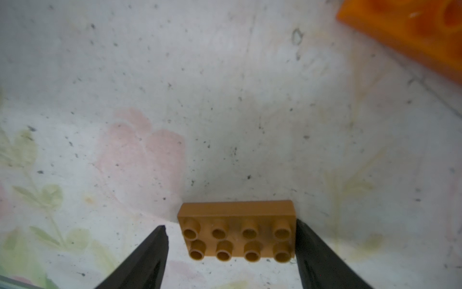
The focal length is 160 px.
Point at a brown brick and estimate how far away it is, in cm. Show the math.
Position in the image: (237, 232)
Opposite edges: (237, 202), (237, 257)
Apparent span = 257 - 202 = 55 px
Real span ≈ 3.4 cm
Depth = focal length · real span / apparent span = 160 · 3.4 / 55 = 9.9 cm
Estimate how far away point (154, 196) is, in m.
0.099
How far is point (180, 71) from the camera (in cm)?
7.0
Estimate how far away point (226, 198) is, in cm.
9.4
